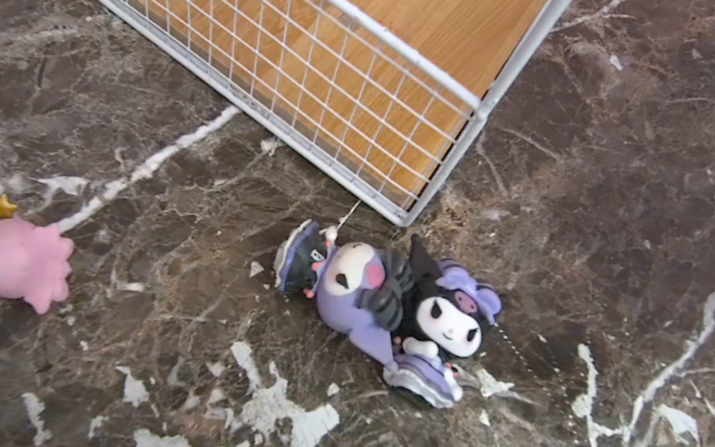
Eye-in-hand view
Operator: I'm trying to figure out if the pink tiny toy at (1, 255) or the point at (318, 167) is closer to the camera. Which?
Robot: pink tiny toy at (1, 255)
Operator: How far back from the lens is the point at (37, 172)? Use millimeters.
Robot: 209
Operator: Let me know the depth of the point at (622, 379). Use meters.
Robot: 0.244
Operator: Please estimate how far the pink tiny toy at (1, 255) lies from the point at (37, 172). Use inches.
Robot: 2.2
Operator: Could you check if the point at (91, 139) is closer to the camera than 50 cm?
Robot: Yes.
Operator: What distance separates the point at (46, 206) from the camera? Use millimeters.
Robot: 204
